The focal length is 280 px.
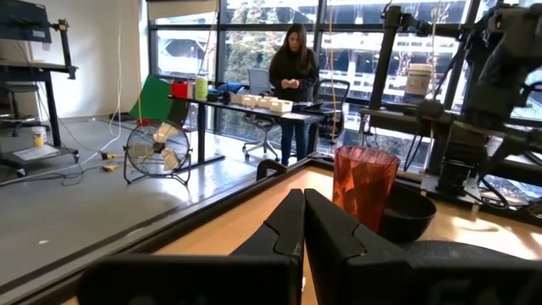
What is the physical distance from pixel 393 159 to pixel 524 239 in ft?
1.226

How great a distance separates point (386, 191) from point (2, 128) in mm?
4624

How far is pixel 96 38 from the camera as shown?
4.188 m

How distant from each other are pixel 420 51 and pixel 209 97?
7.518ft

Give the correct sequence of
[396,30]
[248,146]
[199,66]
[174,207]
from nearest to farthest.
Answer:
1. [396,30]
2. [174,207]
3. [248,146]
4. [199,66]

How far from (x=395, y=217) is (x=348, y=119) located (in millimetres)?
3188

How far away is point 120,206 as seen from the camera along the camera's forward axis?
86.38 inches

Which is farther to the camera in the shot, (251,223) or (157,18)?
(157,18)

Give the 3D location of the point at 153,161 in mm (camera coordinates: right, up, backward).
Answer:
(-1200, -63, -2734)

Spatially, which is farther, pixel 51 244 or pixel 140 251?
pixel 51 244

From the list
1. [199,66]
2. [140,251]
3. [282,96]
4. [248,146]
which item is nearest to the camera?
[140,251]

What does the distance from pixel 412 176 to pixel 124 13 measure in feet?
17.141

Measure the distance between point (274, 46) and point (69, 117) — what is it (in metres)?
3.281

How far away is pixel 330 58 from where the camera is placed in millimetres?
3434

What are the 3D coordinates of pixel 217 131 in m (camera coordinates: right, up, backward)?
(-0.917, 0.380, -4.465)

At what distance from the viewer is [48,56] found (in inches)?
129.73

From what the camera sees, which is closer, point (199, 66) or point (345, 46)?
point (345, 46)

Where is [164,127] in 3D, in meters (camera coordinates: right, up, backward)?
(-1.116, 0.283, -2.801)

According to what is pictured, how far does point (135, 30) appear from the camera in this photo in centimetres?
463.9

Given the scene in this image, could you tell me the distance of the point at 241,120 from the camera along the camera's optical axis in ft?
13.706

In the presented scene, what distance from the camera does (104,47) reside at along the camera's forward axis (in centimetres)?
430.5

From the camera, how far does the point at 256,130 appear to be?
4069 millimetres

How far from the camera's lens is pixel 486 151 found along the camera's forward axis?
1.964ft
